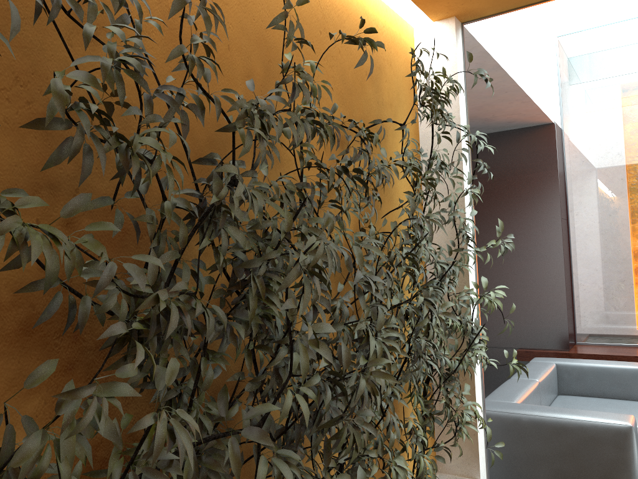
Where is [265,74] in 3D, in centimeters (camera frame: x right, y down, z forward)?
(-20, -60, 201)

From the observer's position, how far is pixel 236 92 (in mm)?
1272

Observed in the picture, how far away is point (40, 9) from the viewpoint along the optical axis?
44.6 inches

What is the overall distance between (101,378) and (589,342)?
19.4 ft

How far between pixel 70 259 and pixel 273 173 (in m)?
1.07

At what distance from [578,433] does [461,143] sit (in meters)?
1.80

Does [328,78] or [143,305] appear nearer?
[143,305]

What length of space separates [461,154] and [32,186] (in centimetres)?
240

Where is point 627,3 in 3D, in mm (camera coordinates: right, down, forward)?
(2845, -2177, 5102)

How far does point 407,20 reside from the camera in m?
3.31

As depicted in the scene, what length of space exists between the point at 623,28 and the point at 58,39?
248 inches

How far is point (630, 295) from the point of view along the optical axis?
5862 millimetres

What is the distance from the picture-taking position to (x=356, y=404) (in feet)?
4.54

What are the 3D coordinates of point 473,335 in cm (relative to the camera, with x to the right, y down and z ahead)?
(77, 48, 277)

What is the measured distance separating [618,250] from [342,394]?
558 cm

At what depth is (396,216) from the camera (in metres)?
2.91

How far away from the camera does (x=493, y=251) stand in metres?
6.17

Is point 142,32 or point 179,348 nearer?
point 179,348

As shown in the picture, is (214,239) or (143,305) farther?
(214,239)

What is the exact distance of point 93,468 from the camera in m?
1.33

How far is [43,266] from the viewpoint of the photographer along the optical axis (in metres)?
1.13

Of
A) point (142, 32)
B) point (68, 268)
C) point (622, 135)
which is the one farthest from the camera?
point (622, 135)

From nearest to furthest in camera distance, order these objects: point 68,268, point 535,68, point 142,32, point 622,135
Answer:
1. point 68,268
2. point 142,32
3. point 535,68
4. point 622,135
